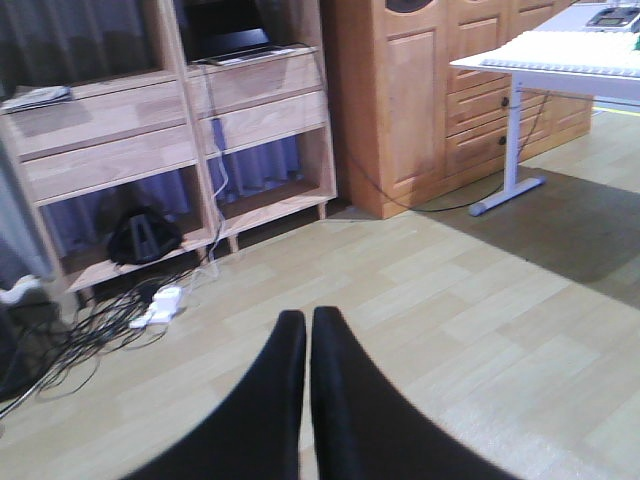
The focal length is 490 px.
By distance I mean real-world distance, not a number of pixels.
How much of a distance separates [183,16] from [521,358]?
68.84 inches

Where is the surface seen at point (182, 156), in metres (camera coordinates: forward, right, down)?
(1.834, -0.463, -0.233)

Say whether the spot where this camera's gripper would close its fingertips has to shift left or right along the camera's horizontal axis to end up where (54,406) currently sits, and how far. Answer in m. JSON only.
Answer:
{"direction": "left", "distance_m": 0.728}

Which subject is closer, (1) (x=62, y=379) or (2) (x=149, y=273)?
(1) (x=62, y=379)

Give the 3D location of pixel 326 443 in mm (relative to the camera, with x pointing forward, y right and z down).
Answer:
(79, 3, 36)

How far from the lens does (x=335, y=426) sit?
0.072 m

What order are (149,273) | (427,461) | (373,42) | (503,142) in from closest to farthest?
(427,461) → (373,42) → (149,273) → (503,142)

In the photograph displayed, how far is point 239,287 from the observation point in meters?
1.882

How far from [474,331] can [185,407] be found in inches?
34.31

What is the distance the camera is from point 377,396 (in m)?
0.079

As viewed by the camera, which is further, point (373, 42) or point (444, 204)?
point (444, 204)

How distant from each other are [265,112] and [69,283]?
972mm

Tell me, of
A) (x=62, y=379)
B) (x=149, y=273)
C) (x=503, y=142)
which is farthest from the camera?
(x=503, y=142)

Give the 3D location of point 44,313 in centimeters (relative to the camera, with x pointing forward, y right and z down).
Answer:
(186.8, -98.3, 35.1)

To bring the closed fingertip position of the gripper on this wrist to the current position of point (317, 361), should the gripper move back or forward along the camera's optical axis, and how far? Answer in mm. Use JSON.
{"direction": "back", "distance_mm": 23}

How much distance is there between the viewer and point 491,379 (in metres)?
1.330

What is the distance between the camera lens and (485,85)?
231.5 centimetres

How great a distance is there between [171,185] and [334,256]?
0.804 metres

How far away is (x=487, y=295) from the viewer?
5.436 feet

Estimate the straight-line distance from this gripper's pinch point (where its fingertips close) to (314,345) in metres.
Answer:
0.020

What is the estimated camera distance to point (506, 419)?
1214 mm

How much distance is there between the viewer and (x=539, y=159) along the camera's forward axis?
2645 mm

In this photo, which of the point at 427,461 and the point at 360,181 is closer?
the point at 427,461

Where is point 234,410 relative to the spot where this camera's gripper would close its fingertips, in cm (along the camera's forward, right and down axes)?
(-4.5, -1.1, -0.1)

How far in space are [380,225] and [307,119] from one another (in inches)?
22.19

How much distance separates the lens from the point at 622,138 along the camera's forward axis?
2.779m

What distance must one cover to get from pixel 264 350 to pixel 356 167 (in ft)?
7.243
